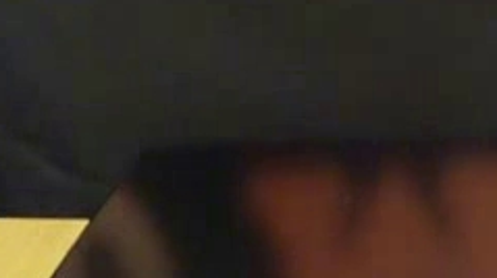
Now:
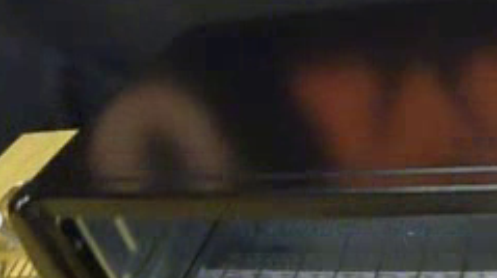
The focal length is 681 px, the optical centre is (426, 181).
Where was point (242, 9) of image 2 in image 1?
[181, 86]
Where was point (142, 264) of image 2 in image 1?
out of view
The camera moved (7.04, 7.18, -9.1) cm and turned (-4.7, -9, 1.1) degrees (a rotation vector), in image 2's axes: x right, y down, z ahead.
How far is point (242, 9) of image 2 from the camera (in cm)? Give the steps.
Match in image 1: (181, 86)
Lens distortion: too large to triangulate
Depth ≈ 73.8 cm
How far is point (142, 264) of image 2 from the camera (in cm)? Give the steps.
Match in image 1: out of view, so can't triangulate
Depth ≈ 34.4 cm
